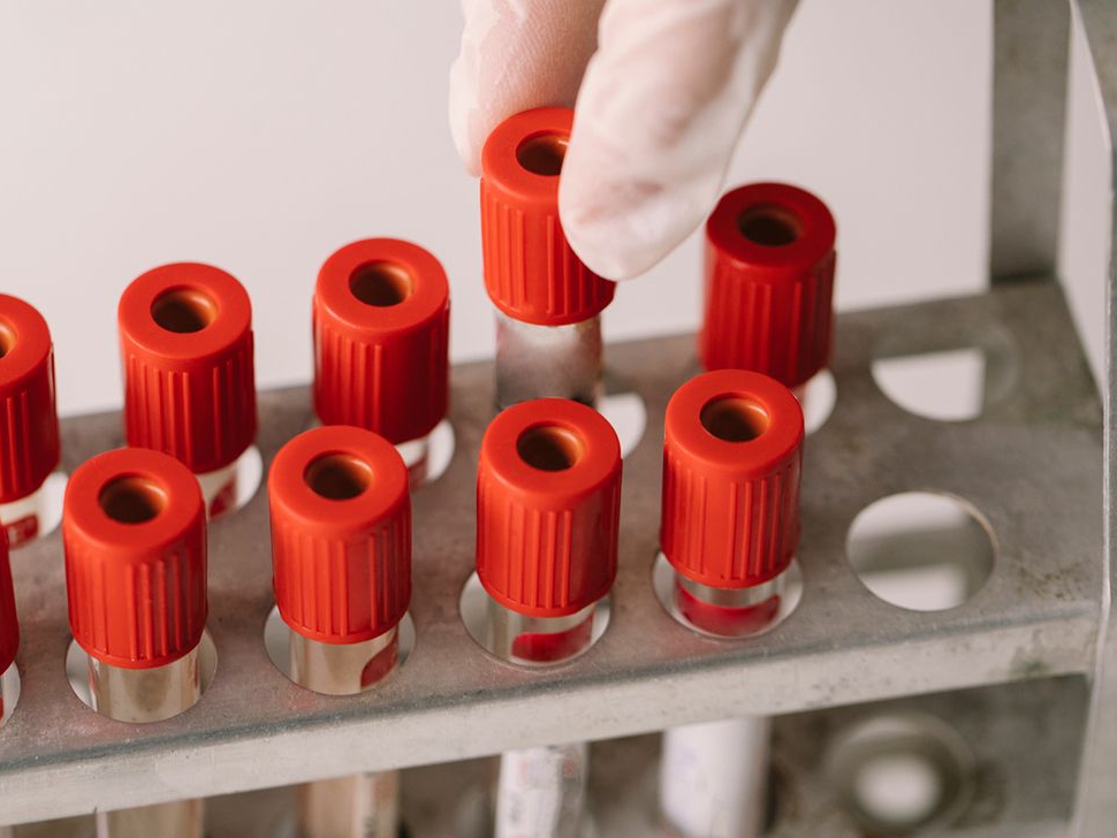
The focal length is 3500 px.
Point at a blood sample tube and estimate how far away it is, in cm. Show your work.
Location: (544, 577)
Endpoints: (538, 833), (551, 398)
Span in the image = sqrt((551 - 538)^2 + (833 - 398)^2) = 435 px
Physical span: about 4.4 cm
Distance from the camera = focal length * physical span / span in the image = 3500 * 4.4 / 435 = 35.4 cm
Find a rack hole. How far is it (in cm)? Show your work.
Location: (920, 550)
Endpoints: (848, 541), (992, 558)
Span in the image = sqrt((992 - 848)^2 + (558 - 541)^2) = 145 px
Physical span: about 1.9 cm
Distance from the camera = focal length * physical span / span in the image = 3500 * 1.9 / 145 = 45.9 cm
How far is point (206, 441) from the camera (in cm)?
36.8
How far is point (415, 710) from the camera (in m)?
0.36
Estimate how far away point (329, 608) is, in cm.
35.1
